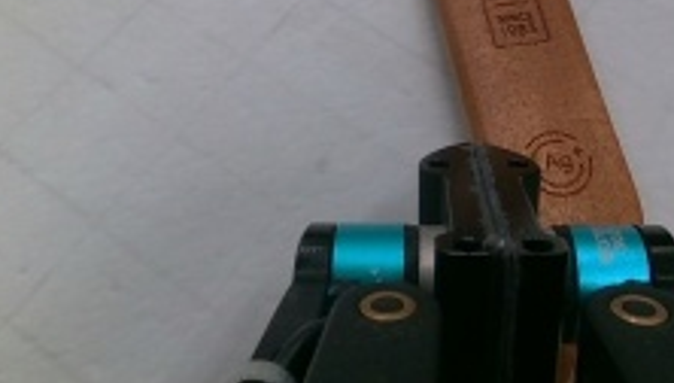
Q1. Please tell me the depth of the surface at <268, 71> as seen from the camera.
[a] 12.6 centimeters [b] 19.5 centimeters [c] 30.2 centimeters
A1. a

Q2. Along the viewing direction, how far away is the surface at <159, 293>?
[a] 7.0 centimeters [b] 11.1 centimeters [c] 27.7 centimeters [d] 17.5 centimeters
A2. b

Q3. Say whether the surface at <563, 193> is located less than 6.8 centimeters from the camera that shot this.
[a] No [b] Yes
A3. a

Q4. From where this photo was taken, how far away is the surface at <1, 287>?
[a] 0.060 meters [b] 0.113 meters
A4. b

